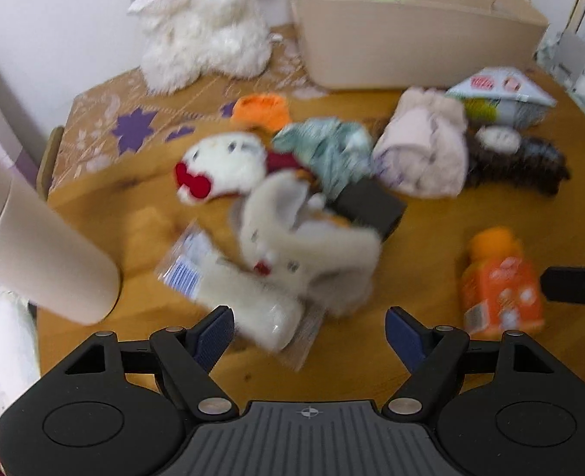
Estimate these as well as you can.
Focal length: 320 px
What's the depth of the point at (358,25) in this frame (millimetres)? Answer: 229 mm
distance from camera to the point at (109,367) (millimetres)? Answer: 72 mm
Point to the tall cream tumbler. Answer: (30,246)
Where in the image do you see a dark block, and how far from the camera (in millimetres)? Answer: (372,207), 221 mm
